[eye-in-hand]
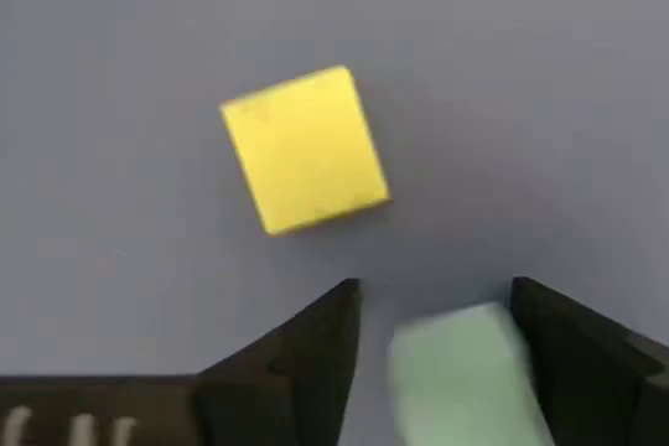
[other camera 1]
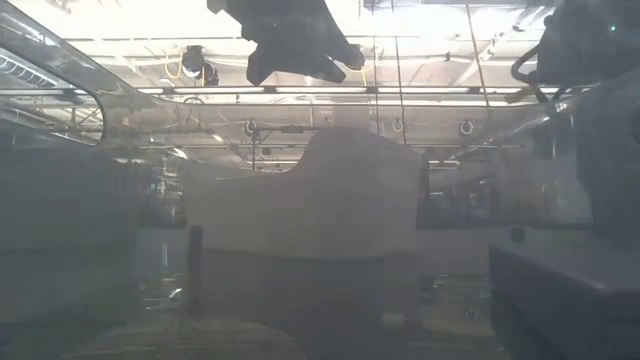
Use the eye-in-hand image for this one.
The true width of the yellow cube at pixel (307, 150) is 31 millimetres.
